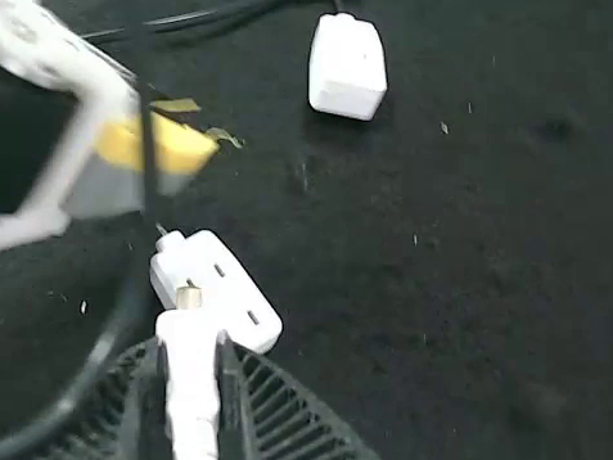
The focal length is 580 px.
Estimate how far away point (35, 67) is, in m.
0.109
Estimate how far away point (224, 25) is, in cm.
27.1
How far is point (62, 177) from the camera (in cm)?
13.1
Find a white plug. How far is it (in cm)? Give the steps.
Position in the image: (347, 64)
Edges: (345, 116), (351, 16)
Apparent size = √((351 − 345)² + (116 − 16)²) = 100 px
True size ≈ 4.4 cm
Depth = focal length × true size / apparent size = 580 × 4.4 / 100 = 25.5 cm
